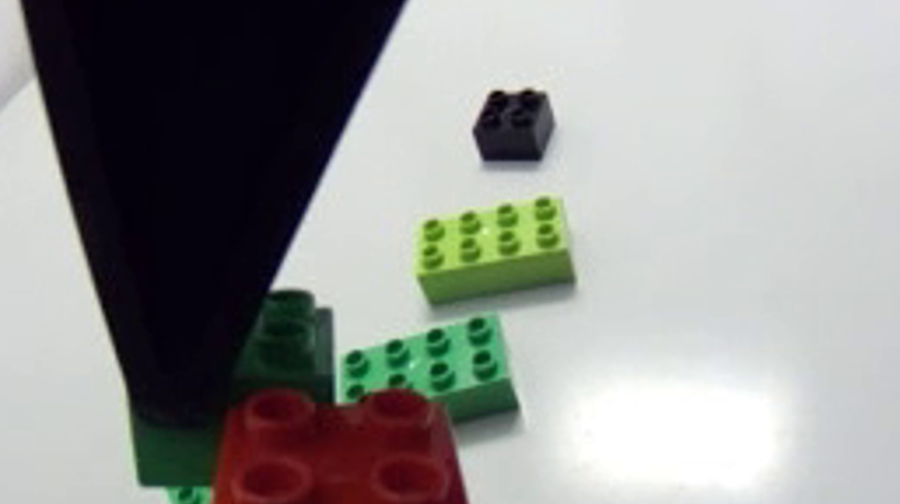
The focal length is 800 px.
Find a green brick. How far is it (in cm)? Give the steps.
Location: (499, 246)
Endpoints: (419, 262), (567, 237)
Span in the image = √((567 - 419)² + (262 - 237)²) = 150 px
True span ≈ 6.0 cm
Depth = focal length × true span / span in the image = 800 × 6.0 / 150 = 32.0 cm
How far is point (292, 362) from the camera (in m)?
0.13
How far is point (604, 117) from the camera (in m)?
0.36
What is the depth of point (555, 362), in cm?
29.1
